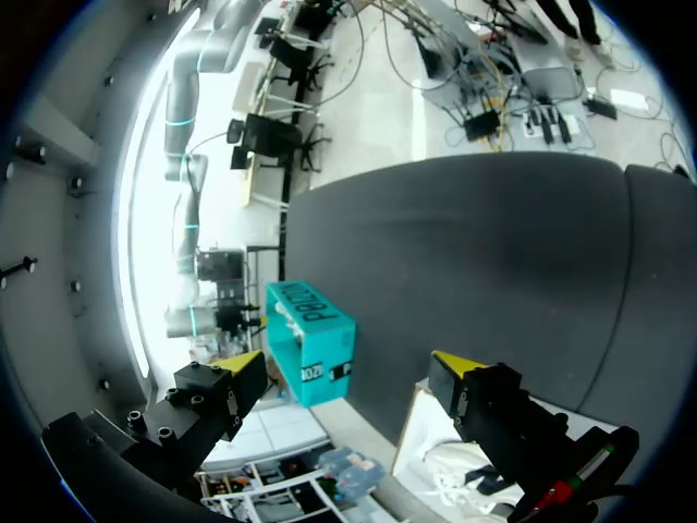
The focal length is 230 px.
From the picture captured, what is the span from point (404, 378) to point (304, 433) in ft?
9.873

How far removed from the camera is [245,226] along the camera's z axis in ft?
9.647

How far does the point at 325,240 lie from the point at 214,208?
268.1cm

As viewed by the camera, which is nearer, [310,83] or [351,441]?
[351,441]

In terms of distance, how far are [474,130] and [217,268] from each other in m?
2.846

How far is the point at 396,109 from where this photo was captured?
1395 mm

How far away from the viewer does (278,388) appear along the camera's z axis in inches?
126.50

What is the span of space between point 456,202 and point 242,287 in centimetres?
286.4

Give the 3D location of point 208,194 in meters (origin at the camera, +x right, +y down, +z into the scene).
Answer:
(-1.917, -0.997, 2.579)

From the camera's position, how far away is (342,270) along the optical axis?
0.673 meters

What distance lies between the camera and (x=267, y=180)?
305.0 cm

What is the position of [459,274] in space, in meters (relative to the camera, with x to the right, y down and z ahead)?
(0.185, 0.010, 0.361)

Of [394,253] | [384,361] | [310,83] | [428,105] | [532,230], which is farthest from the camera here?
[310,83]

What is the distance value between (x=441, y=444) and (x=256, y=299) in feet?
10.816

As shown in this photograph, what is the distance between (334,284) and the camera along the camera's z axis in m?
0.715

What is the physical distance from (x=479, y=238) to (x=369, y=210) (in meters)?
0.297

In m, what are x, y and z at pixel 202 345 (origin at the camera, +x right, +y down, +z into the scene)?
(-2.258, 1.187, 2.840)

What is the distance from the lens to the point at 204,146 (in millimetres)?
2395

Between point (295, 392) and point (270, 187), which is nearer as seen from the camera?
point (295, 392)

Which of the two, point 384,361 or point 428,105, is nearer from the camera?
point 384,361

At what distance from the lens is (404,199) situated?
459 mm

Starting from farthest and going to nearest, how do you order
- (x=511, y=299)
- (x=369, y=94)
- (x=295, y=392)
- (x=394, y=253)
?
(x=369, y=94) → (x=295, y=392) → (x=394, y=253) → (x=511, y=299)

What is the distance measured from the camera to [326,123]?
7.498 ft
